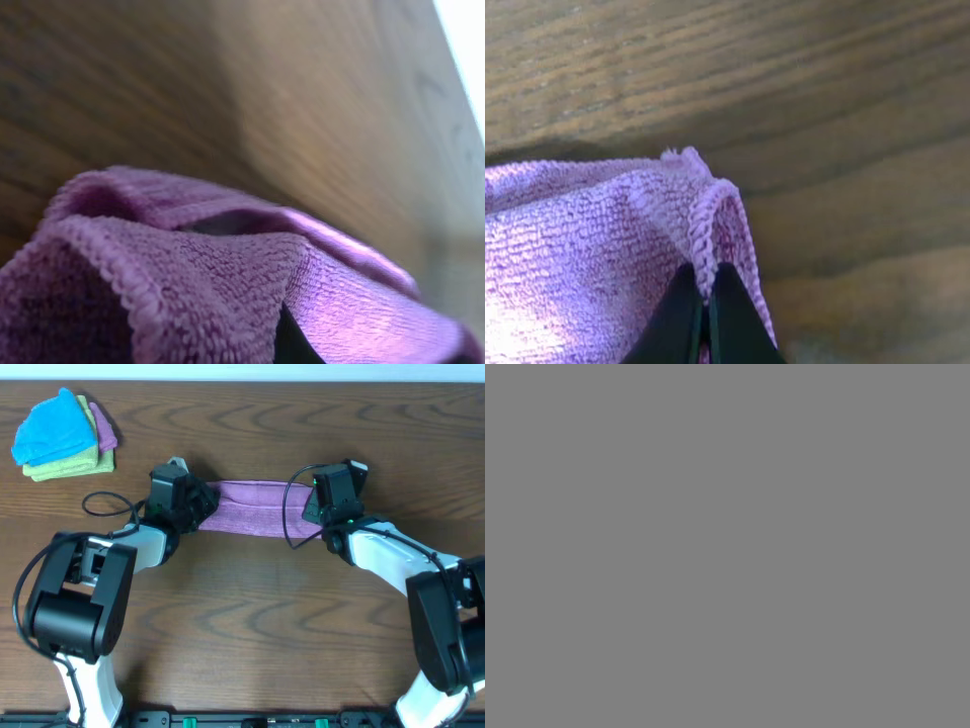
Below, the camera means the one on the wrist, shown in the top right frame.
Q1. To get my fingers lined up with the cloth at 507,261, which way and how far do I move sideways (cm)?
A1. 5.5 cm to the left

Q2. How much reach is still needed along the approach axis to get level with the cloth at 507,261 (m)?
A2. 0.025 m

